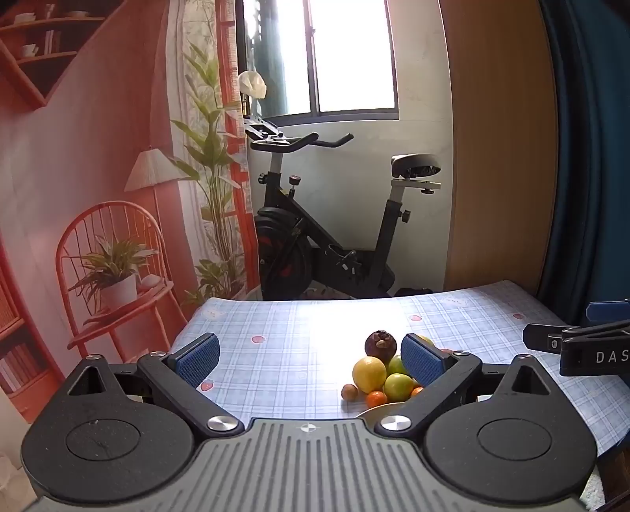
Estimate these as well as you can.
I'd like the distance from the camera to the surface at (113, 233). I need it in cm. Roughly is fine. ~76 centimeters
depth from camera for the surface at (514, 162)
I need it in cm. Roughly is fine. ~62 centimeters
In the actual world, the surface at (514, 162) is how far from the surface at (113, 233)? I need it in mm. ~1178 millimeters
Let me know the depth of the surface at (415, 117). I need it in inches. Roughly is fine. ~48 inches
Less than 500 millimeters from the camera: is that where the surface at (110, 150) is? No
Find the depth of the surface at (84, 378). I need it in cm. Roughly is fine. ~7 centimeters
